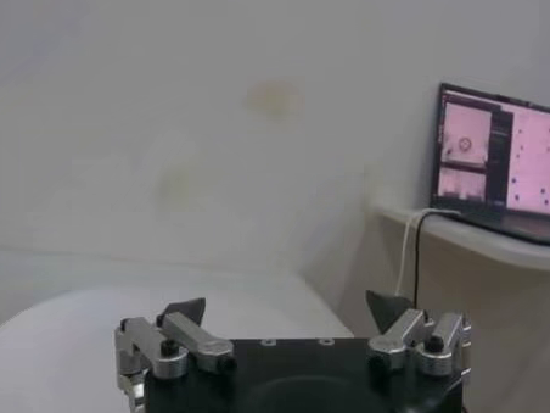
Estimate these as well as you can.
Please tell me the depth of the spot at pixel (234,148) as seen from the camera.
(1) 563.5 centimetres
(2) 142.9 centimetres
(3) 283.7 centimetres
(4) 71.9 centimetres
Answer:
4
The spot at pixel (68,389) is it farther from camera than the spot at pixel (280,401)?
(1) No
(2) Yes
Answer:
2
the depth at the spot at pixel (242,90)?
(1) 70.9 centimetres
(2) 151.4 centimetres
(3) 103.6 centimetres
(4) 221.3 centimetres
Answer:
1
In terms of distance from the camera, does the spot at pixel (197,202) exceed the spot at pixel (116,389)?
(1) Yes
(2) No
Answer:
1
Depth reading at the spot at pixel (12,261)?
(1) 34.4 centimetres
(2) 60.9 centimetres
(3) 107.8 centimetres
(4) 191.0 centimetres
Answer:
2
